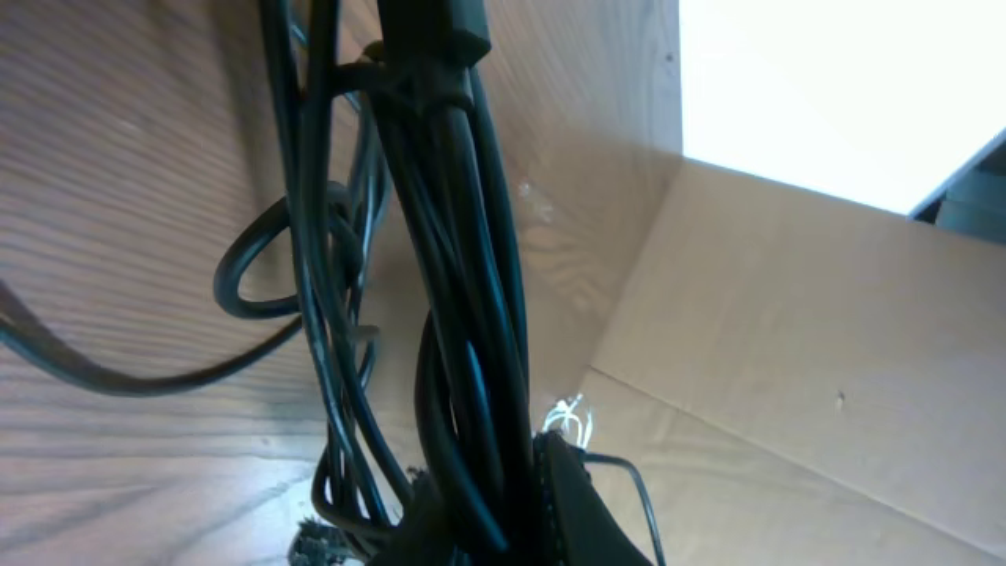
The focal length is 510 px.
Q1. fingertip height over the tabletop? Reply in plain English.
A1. I'd estimate 5.8 inches.

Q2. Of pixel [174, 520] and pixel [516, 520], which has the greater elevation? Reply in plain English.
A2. Pixel [516, 520] is higher.

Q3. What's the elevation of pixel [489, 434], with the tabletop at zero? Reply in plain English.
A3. Its height is 5.7 inches.

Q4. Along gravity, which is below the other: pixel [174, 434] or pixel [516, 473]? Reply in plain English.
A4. Pixel [174, 434] is lower.

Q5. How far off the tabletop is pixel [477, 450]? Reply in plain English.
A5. It's 5.7 inches up.

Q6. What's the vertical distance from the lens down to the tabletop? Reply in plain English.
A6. It's 6.8 inches up.

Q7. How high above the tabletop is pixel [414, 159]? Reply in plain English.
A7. Its height is 4.5 inches.

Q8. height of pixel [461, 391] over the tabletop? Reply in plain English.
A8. It's 5.4 inches up.

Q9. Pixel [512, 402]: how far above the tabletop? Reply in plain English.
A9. Its height is 5.8 inches.

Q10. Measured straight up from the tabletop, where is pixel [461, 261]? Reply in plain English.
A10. Its height is 5.1 inches.

